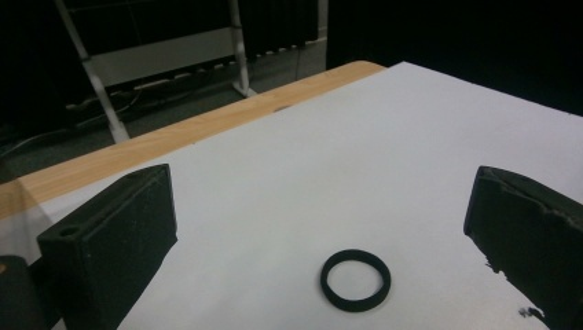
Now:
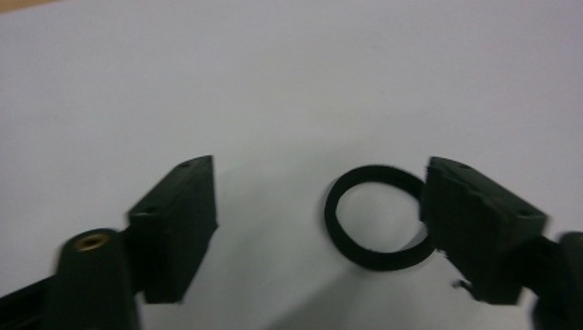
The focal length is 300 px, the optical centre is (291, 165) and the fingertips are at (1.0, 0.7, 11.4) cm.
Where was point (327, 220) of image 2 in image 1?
[322, 285]
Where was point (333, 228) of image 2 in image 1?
[326, 290]
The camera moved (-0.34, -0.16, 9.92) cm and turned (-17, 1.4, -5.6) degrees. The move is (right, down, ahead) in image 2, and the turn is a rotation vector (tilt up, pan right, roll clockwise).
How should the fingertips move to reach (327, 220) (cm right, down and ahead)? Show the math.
In image 1: (322, 285)
Lens distortion: small
Without the rotation = (322, 285) rotated by (17, -1.4, 5.6) degrees = (306, 192)
Parallax in y = 192 - 220 = -28 px
Pixels from centre = 192 - 165 = 27 px
Depth = (focal length · move down - pixels from centre · move ahead) / parallax = (300 · (-0.16) - 27 · 9.92) / (-28) = (-48 - 267.84) / (-28) = -315.84 / (-28) = 11.3 cm
Right of the camera = (x - centre x) · depth / focal length = (327 - 291) · 11.3 / 300 = 1.4 cm
Down from the camera = (y - centre y) · depth / focal length = (220 - 165) · 11.3 / 300 = 2.1 cm
Offset = (right, down, depth) - fingertips = (1.4, 2.1, 11.3) - (1.0, 0.7, 11.4) = (0.4, 1.4, -0.1) cm
Between the fingers? maybe
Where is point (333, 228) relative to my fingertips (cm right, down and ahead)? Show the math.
In image 1: (326, 290)
Lens distortion: small
Without the rotation = (326, 290) rotated by (17, -1.4, 5.6) degrees = (309, 197)
Parallax in y = 197 - 228 = -31 px
Pixels from centre = 197 - 165 = 32 px
Depth = (focal length · move down - pixels from centre · move ahead) / parallax = (300 · (-0.16) - 32 · 9.92) / (-31) = (-48 - 317.44) / (-31) = -365.44 / (-31) = 11.8 cm
Right of the camera = (x - centre x) · depth / focal length = (333 - 291) · 11.8 / 300 = 1.7 cm
Down from the camera = (y - centre y) · depth / focal length = (228 - 165) · 11.8 / 300 = 2.5 cm
Offset = (right, down, depth) - fingertips = (1.7, 2.5, 11.8) - (1.0, 0.7, 11.4) = (0.7, 1.8, 0.4) cm
Between the fingers? no
